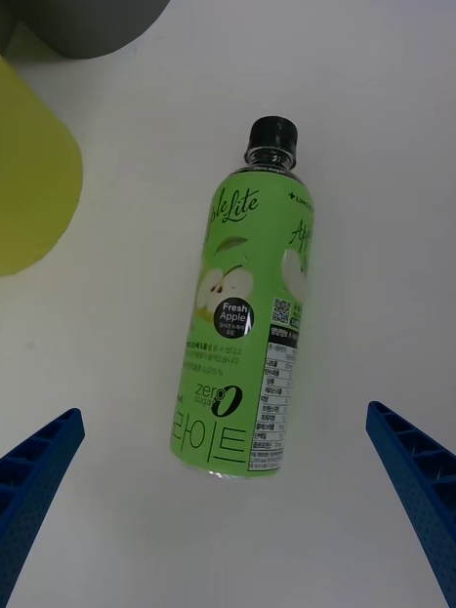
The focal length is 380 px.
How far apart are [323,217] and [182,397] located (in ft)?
0.49

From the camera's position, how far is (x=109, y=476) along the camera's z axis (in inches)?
10.47

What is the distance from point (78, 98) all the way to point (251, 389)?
1.019 ft

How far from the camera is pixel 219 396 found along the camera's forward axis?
19.1cm

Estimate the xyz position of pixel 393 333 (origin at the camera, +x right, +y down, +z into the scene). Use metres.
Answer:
(0.098, 0.017, 0.227)

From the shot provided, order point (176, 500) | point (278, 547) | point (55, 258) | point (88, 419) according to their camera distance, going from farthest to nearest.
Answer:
1. point (55, 258)
2. point (88, 419)
3. point (176, 500)
4. point (278, 547)

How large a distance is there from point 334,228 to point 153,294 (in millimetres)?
135

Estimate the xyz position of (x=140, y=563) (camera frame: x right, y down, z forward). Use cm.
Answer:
(-5.7, 17.0, 24.7)

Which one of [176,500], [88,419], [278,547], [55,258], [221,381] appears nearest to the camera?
[221,381]

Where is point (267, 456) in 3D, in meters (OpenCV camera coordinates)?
(0.020, 0.077, 0.192)

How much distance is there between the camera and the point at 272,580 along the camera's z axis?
0.22m

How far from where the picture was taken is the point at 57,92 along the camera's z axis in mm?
354

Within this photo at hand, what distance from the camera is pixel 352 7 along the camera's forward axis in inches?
11.13

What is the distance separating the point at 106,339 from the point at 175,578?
0.542ft

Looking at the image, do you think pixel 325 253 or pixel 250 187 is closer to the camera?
pixel 250 187

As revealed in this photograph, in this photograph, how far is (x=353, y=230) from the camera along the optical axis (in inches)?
9.73

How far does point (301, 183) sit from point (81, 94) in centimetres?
24.6

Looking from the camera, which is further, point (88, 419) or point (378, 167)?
point (88, 419)

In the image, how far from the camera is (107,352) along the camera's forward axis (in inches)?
11.24

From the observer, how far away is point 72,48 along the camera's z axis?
33.8cm

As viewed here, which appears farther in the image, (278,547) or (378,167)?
(378,167)

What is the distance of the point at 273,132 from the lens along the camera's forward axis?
230mm

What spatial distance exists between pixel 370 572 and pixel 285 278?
0.17m
